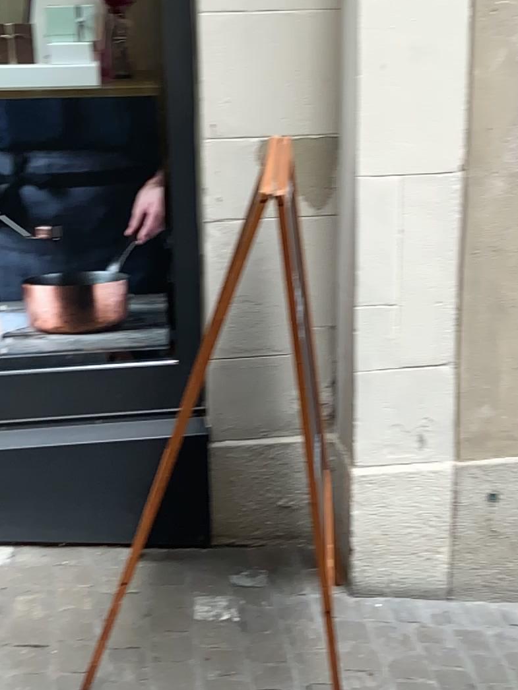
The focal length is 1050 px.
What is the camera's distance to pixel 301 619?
8.47 feet

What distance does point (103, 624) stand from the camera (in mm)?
2385

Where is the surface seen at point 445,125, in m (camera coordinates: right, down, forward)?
(0.42, -0.50, 2.39)

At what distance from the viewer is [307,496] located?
7.84ft

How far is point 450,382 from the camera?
259cm

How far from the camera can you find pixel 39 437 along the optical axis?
9.02 feet

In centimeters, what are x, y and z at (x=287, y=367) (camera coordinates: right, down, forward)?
(7, 6, 272)

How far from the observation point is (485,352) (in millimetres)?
2591

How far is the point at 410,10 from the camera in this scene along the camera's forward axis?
7.67ft

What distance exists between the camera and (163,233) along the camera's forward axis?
2.64 metres

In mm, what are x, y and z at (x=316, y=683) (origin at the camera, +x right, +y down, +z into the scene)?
(126, 744, 2349)

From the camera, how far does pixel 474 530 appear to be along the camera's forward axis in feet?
8.99

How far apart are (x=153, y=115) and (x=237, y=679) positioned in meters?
1.33

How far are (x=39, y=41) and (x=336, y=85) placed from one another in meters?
0.89
